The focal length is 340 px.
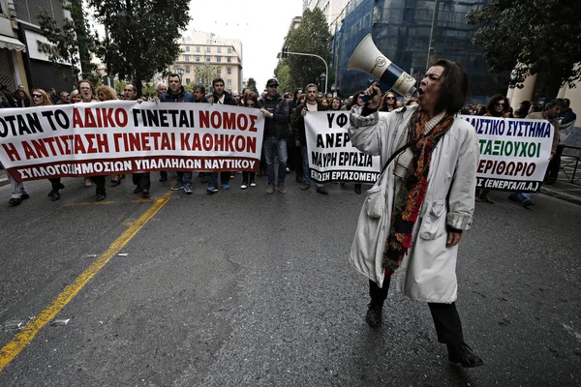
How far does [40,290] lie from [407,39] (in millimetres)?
32640

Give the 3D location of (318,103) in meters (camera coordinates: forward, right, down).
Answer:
(6.49, 0.53, -1.73)

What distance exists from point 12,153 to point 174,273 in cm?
374

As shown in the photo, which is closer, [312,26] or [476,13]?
[476,13]

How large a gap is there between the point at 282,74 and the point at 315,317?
82252mm

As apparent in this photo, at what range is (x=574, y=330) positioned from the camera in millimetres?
2514

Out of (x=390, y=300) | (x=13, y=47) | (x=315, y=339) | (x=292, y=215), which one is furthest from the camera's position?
(x=13, y=47)

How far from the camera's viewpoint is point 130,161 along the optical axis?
5.54 metres

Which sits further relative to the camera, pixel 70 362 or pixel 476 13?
pixel 476 13

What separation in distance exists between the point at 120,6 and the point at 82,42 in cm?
231

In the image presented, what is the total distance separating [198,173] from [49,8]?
15.6 meters

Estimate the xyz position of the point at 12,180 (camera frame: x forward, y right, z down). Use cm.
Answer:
(532, -437, -21)

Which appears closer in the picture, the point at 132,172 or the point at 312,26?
the point at 132,172

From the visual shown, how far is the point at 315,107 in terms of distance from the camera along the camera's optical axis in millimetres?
6145

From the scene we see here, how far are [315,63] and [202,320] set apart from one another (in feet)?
164

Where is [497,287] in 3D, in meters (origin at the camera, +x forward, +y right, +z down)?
(3.07, 1.87, 0.86)

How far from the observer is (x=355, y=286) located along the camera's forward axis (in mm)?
2994

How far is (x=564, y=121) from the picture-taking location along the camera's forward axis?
311 inches

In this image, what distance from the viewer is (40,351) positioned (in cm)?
213

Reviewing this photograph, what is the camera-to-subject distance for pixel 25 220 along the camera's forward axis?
15.1 ft

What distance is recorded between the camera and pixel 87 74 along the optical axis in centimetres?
1091

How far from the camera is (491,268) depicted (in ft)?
11.4

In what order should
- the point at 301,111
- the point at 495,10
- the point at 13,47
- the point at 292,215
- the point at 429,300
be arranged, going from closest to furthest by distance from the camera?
the point at 429,300 → the point at 292,215 → the point at 301,111 → the point at 495,10 → the point at 13,47
